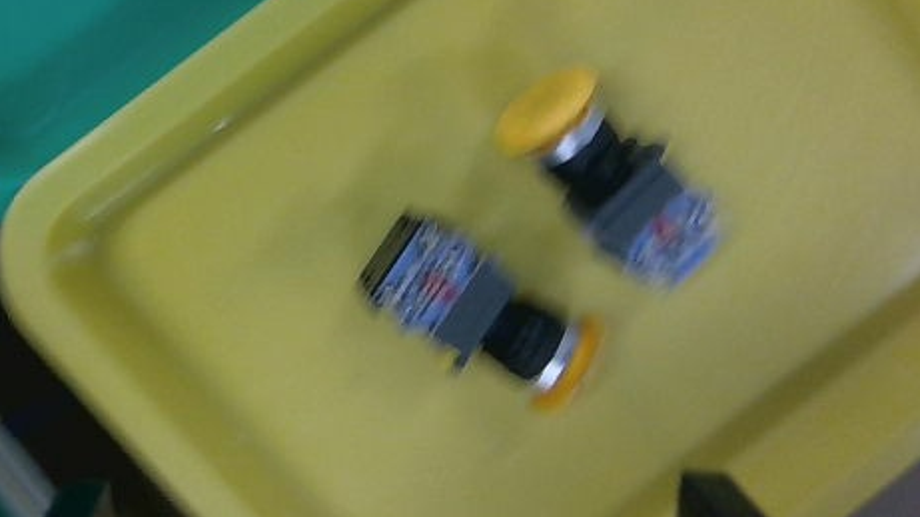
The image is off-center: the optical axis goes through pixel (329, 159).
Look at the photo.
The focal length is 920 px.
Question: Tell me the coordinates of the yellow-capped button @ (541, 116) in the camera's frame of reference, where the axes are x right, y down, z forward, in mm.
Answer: (71, -14, 306)

